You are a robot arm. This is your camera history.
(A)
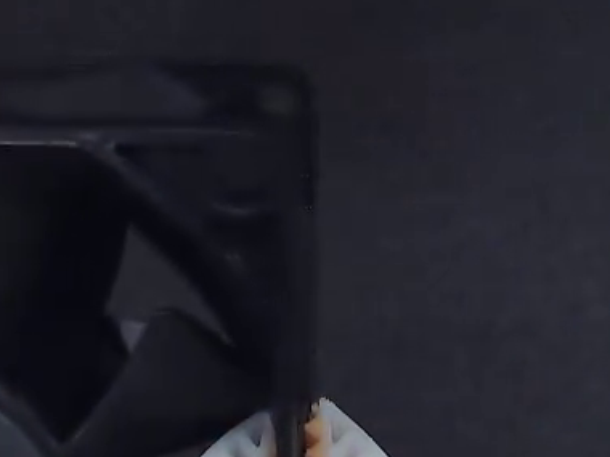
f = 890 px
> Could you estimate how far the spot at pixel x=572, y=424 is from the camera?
24.5cm.
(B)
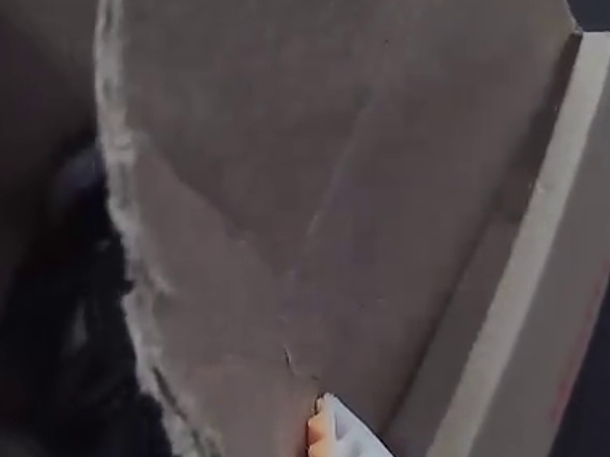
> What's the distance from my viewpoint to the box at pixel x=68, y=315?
26.4cm.
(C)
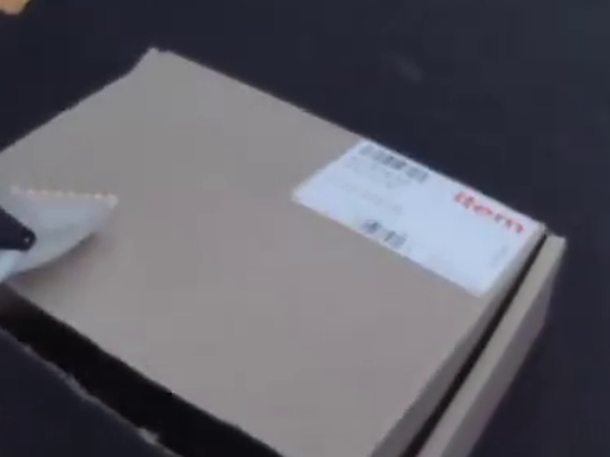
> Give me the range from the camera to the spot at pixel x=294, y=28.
46.8cm.
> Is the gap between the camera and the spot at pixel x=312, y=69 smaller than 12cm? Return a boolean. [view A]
False
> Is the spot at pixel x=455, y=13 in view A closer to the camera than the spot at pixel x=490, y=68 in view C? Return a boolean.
True
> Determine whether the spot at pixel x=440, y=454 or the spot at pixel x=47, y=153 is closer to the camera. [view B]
The spot at pixel x=440, y=454.
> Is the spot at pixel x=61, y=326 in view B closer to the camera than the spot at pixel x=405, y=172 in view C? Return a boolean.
True
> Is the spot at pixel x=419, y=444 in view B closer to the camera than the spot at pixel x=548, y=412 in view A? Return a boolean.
True
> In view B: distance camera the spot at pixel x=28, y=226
27.0cm.
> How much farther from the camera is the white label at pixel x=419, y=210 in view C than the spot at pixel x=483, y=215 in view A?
6.0cm.
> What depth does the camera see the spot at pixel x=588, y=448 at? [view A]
24.5cm.
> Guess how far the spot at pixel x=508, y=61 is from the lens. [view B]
13.6cm.
